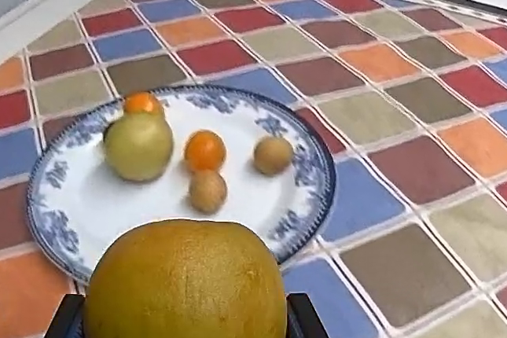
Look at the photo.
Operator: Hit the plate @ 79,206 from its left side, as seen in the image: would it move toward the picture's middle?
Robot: yes
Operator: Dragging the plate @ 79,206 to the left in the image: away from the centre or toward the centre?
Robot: away from the centre
